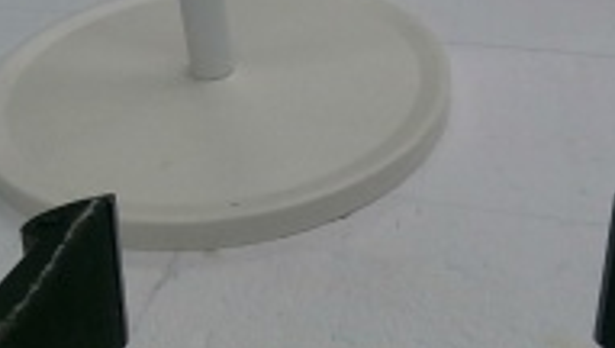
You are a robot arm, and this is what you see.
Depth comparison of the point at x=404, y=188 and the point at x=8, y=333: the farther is the point at x=404, y=188.
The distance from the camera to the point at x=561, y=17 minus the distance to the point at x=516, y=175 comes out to 103 millimeters.
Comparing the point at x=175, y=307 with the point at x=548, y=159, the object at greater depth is the point at x=548, y=159.
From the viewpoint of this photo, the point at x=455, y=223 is 243 millimeters away.
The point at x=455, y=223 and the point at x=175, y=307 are 99 millimeters apart.
